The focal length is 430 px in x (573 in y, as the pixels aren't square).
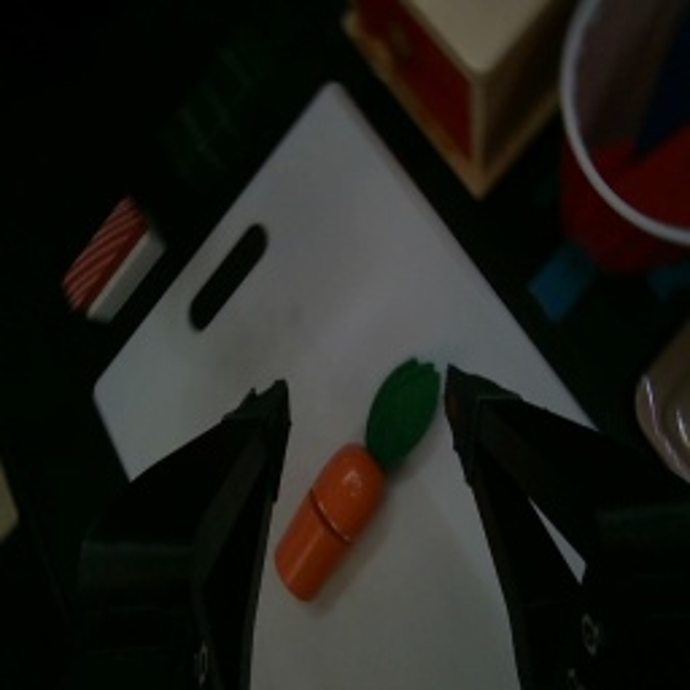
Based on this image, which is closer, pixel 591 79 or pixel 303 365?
pixel 591 79

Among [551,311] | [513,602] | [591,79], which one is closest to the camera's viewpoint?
[513,602]

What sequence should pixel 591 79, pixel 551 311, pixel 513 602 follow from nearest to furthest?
pixel 513 602 < pixel 591 79 < pixel 551 311

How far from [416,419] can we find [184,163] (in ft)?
0.810

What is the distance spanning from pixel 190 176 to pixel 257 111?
0.225 feet

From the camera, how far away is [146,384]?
0.332 metres

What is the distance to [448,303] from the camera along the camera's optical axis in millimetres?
274

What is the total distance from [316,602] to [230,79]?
11.96 inches

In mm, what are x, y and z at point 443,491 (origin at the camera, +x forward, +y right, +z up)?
(260, 59, -69)

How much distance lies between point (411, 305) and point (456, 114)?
0.091 m

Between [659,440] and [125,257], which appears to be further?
[125,257]

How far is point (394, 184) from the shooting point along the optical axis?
295 millimetres

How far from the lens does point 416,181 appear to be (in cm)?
29.1

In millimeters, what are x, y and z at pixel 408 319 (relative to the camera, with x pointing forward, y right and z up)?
(280, 40, 12)

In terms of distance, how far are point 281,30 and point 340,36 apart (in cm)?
5.2

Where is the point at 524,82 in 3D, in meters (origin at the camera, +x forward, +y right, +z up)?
(0.221, 0.093, 0.103)

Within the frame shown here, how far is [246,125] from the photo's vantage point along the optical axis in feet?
1.102

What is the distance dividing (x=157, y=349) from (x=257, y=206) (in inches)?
4.55

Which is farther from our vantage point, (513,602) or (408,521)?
(408,521)

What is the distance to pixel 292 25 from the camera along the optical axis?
0.337 meters

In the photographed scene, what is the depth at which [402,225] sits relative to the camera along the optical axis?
0.290 meters

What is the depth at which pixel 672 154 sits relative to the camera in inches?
7.63

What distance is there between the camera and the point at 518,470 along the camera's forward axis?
0.320 feet
